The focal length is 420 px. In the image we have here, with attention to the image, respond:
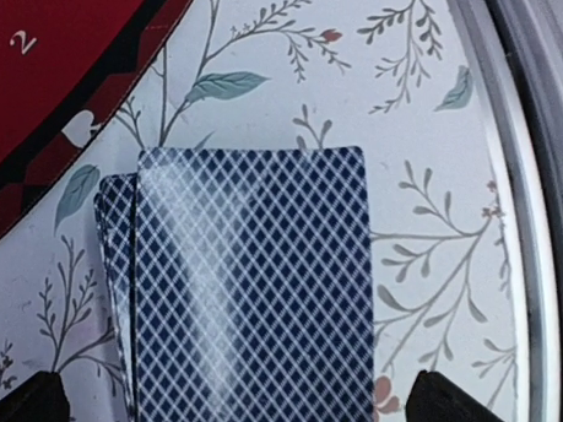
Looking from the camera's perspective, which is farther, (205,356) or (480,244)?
(480,244)

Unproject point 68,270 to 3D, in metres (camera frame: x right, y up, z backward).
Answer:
(-0.072, -0.021, -0.129)

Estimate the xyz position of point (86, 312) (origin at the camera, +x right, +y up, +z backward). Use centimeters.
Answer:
(-6.4, -3.5, -12.7)

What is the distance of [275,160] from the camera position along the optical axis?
11.1 centimetres

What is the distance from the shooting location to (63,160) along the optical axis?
0.443 feet

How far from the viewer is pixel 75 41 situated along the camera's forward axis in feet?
0.477

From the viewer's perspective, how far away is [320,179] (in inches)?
4.34

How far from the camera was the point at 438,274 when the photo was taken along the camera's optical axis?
137 millimetres

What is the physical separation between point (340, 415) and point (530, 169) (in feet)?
0.389

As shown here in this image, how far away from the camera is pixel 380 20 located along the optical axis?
0.157 m

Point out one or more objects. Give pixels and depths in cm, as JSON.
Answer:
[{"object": "card deck", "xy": [247, 304], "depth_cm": 10.2}, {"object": "smooth grey metal rail", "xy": [541, 144], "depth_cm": 15.5}]

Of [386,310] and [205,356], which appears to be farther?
[386,310]

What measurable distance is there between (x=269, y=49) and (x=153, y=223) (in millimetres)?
86

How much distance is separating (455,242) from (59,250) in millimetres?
139

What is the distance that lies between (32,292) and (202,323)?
0.240ft

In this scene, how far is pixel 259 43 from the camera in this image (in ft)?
0.495

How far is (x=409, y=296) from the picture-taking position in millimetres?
135

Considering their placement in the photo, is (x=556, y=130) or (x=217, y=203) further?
(x=556, y=130)
